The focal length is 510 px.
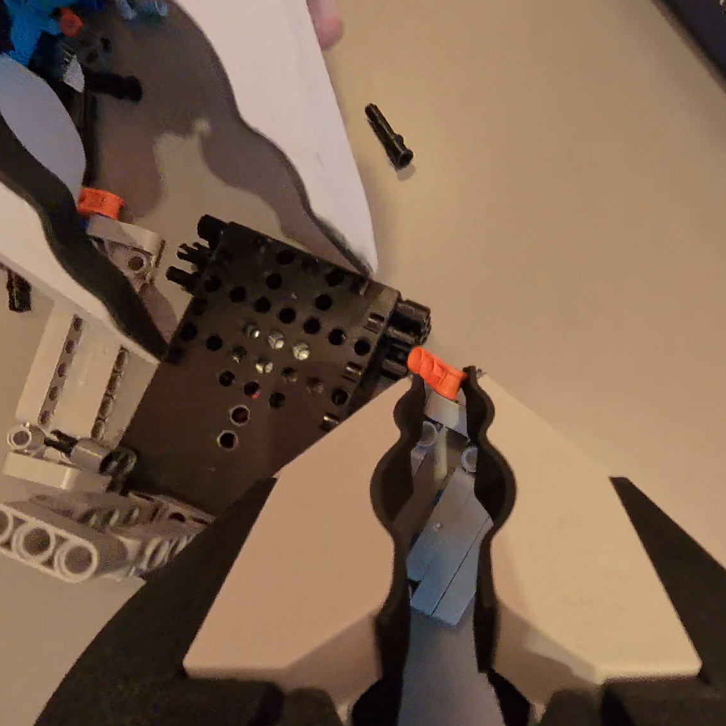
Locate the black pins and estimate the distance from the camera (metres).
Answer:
[409,325], 0.159 metres

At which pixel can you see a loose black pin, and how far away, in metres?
(390, 136), 0.189 metres

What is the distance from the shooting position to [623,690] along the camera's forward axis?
0.052 m

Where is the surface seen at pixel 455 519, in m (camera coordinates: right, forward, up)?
(0.032, 0.159, -0.052)

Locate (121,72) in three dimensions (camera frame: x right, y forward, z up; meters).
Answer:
(-0.082, 0.216, 0.101)

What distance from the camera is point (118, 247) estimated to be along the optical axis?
0.645ft

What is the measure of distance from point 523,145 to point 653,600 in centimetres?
16.7

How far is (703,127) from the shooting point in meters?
0.178

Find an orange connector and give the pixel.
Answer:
[432,368]

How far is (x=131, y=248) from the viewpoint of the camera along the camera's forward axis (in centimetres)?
19.5

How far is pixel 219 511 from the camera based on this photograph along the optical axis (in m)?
0.149

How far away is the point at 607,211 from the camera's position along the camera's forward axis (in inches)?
6.97

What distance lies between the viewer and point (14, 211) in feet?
0.434

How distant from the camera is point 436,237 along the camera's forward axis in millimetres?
185
